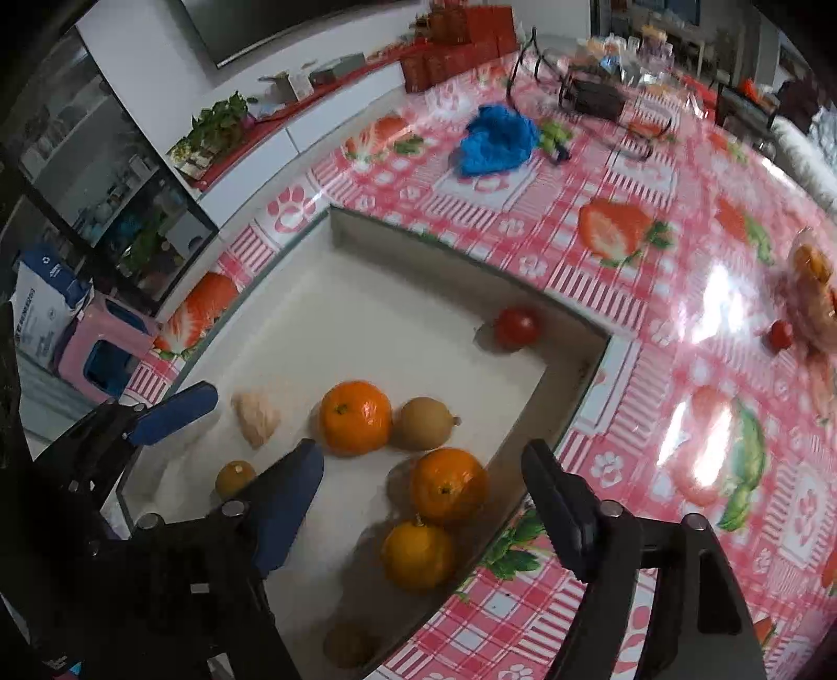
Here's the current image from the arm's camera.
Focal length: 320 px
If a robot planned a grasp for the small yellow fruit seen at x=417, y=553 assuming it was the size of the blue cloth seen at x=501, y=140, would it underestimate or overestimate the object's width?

overestimate

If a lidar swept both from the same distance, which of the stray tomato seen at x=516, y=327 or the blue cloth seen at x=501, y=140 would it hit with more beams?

the blue cloth

